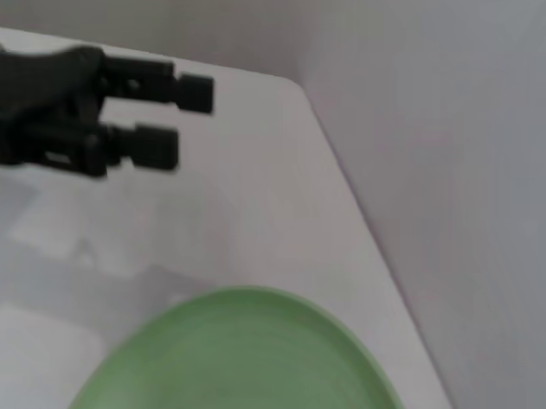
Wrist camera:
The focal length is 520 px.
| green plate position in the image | (x=239, y=355) |
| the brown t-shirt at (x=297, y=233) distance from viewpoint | Not found |
